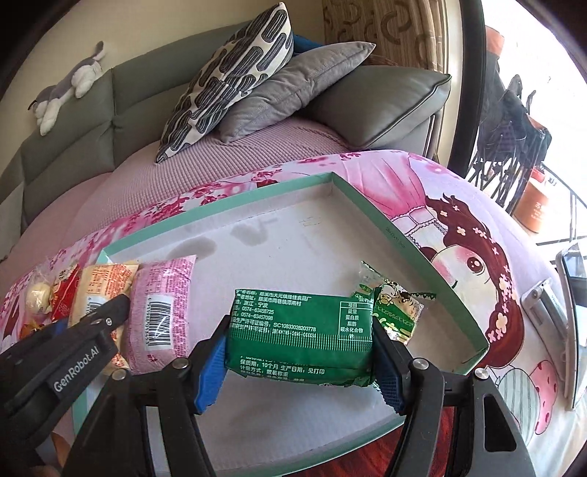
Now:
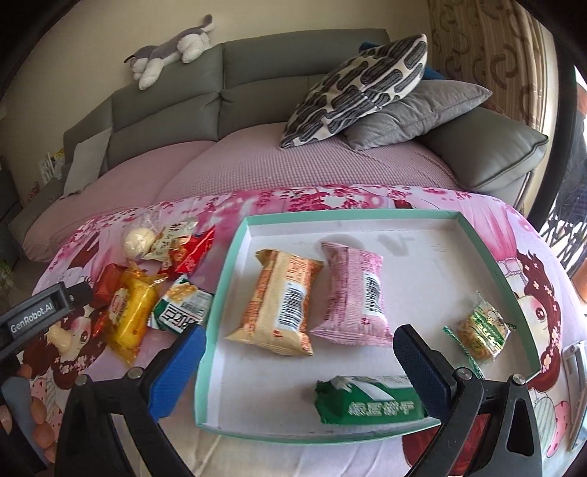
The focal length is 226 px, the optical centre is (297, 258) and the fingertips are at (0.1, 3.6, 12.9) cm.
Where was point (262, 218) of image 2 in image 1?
[118, 244]
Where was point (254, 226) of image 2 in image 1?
[113, 255]
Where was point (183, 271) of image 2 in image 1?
[59, 318]
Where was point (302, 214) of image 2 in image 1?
[152, 228]
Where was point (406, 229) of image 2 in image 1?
[269, 210]
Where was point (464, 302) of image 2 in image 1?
[348, 280]
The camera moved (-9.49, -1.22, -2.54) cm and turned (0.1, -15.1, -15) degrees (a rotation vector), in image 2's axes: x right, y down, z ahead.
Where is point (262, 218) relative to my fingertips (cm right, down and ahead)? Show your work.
Same point in image 1: (118, 244)
Lens distortion: too large to triangulate
Estimated depth ≈ 26.8 cm
Right of the camera ≈ -4.2 cm
Down from the camera ≈ -4.9 cm
Offset = (right, down, depth) − fingertips = (-4.2, -4.9, 26.8) − (0.1, 3.6, 12.9) = (-4.3, -8.5, 13.9) cm
Would closing now pinch that exact spot? no
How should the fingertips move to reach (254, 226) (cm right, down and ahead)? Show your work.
Same point in image 1: (113, 255)
Lens distortion: too large to triangulate
Estimated depth ≈ 27.5 cm
Right of the camera ≈ -5.4 cm
Down from the camera ≈ -4.0 cm
Offset = (right, down, depth) − fingertips = (-5.4, -4.0, 27.5) − (0.1, 3.6, 12.9) = (-5.5, -7.6, 14.6) cm
Would closing now pinch that exact spot? no
